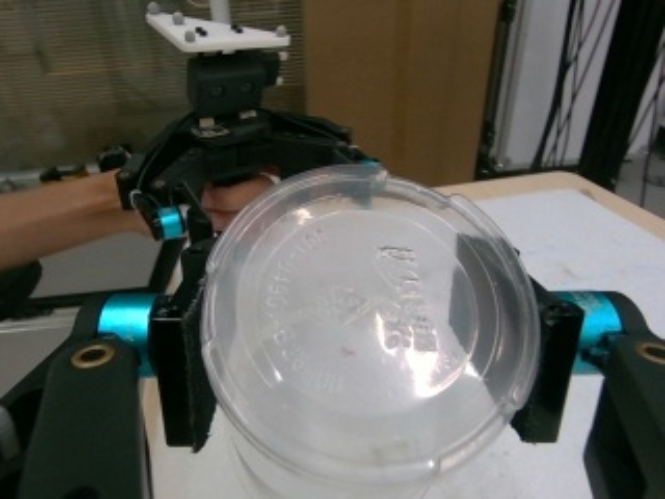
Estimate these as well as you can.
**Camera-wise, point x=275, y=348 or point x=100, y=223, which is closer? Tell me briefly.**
Closer: point x=275, y=348

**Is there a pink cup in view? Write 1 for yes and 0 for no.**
0

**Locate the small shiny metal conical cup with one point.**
I can't see the small shiny metal conical cup here.

